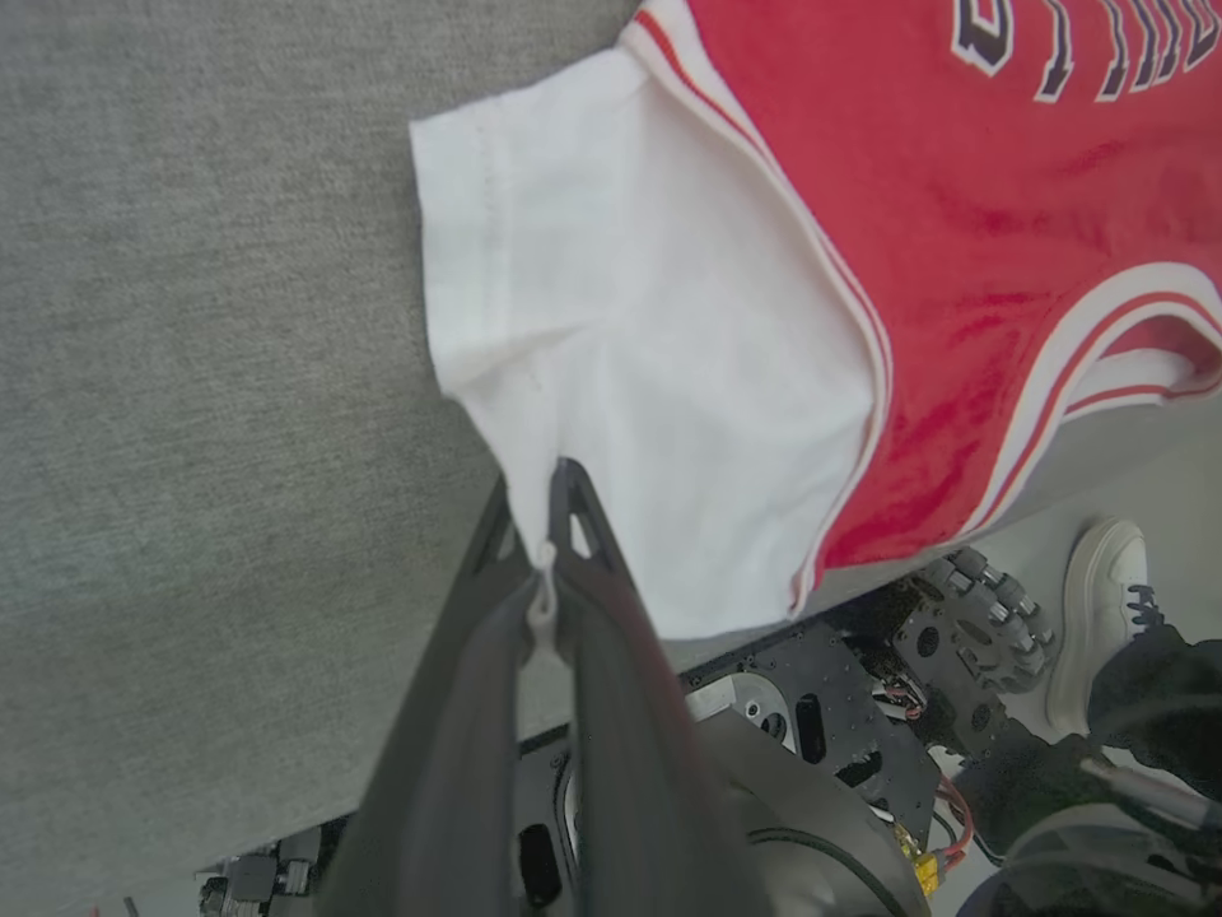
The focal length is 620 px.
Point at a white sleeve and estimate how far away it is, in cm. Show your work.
Pixel: (649, 352)
Edge pixels: (511, 93), (784, 615)
Size in the image = √((784 - 511)² + (615 - 93)²) = 589 px
True size ≈ 14.4 cm
Distance from the camera = focal length · true size / size in the image = 620 · 14.4 / 589 = 15.2 cm
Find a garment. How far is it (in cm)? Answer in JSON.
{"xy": [819, 256], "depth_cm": 14.8}
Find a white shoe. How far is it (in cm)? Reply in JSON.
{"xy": [1108, 613], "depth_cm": 75.1}
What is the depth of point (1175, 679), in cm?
66.1
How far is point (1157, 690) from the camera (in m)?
0.671
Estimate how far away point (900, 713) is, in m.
0.494
